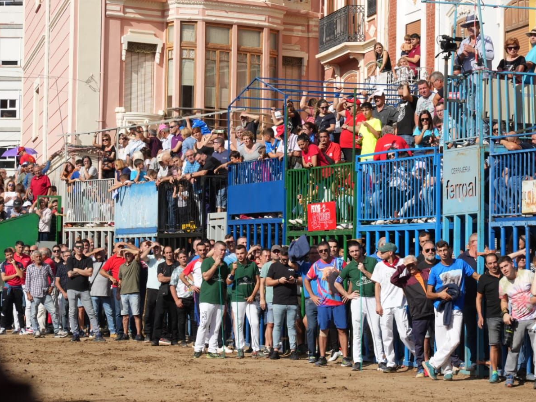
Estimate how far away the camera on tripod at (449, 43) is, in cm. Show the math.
Edge pixels: (438, 40), (462, 40)
Real size ~ 36.5 cm
Apparent size = 462 - 438 = 24 px
Focal length ~ 1120 px
Depth = focal length * real size / apparent size = 1120 * 36.5 / 24 = 1703.3 cm
